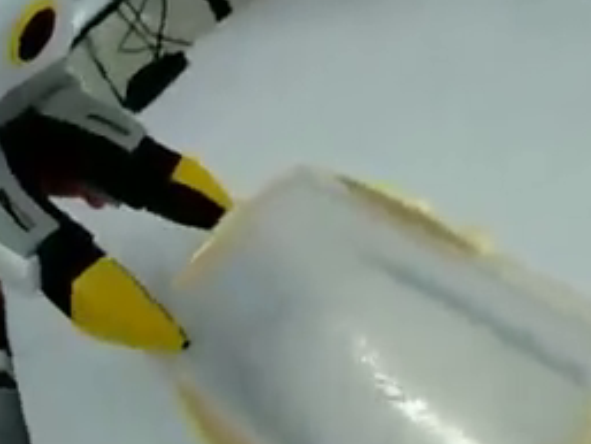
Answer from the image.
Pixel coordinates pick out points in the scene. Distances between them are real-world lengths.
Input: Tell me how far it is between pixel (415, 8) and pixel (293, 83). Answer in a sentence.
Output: The distance is about 5.3 inches.
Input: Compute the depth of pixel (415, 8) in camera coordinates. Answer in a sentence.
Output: I'd say 16.7 inches.
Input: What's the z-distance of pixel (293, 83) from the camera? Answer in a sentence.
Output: I'd say 16.9 inches.
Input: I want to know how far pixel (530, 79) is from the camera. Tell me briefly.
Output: About 11.3 inches.
